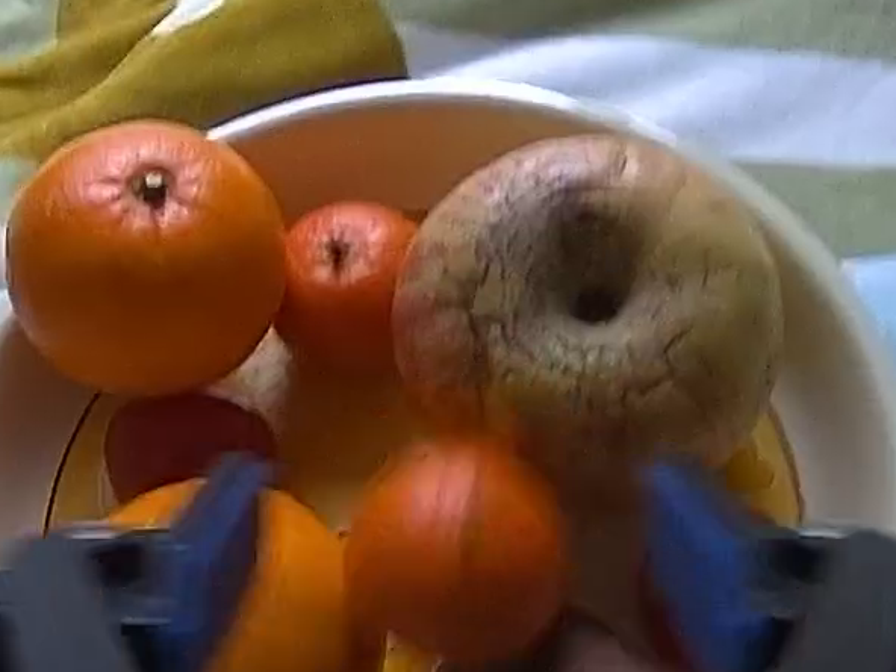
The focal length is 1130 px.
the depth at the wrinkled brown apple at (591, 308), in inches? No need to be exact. 8 in.
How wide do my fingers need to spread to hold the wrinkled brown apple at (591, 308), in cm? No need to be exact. 7 cm.
